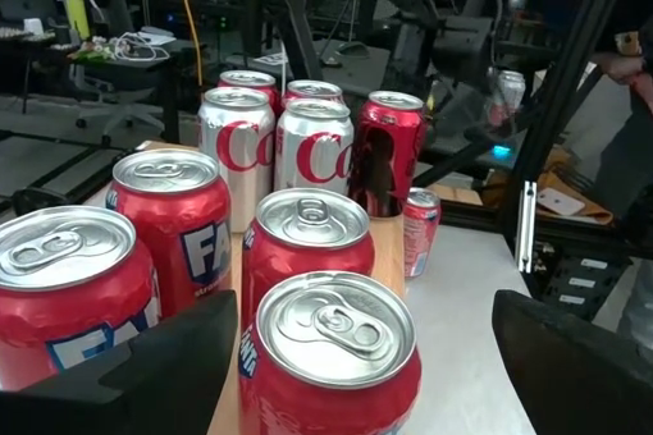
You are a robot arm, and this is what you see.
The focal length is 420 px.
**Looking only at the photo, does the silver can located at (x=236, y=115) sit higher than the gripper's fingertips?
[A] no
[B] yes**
B

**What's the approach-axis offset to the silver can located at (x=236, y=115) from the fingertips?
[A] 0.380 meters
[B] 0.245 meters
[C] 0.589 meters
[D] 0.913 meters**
B

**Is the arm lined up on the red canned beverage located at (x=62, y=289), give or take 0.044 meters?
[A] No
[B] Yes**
A

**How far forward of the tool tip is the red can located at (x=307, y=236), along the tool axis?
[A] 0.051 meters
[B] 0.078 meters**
B

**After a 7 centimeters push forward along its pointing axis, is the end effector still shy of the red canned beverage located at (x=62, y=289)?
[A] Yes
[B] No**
B

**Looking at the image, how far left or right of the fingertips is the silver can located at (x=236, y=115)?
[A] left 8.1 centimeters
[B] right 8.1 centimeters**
A

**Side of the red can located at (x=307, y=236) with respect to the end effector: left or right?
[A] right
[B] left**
B

